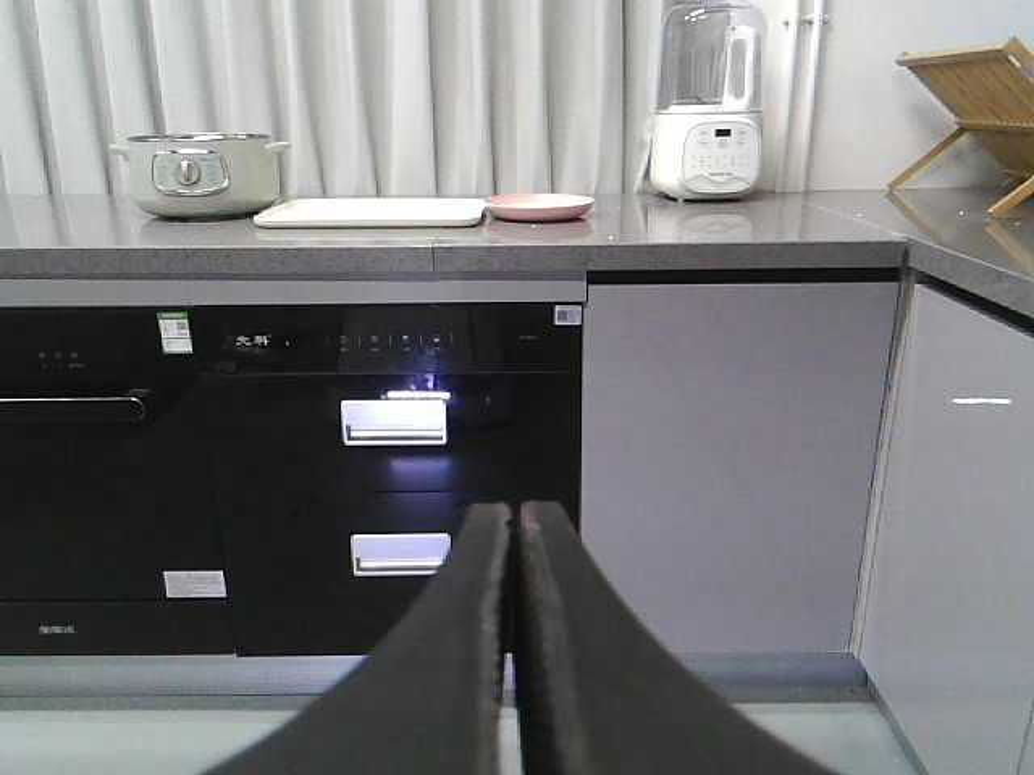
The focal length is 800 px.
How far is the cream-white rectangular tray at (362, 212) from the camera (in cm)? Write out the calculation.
Physical size ≈ 38.2 cm
Opposite edges: (260, 212), (482, 212)
Apparent size = 482 - 260 = 222 px
Distance = focal length * physical size / apparent size = 800 * 38.2 / 222 = 137.7 cm
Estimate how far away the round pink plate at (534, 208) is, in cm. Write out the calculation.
Physical size ≈ 17.7 cm
Opposite edges: (487, 208), (590, 208)
Apparent size = 590 - 487 = 103 px
Distance = focal length * physical size / apparent size = 800 * 17.7 / 103 = 137.5 cm
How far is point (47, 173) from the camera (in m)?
1.783
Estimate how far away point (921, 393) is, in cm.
114.7
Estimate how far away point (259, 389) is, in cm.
124.6
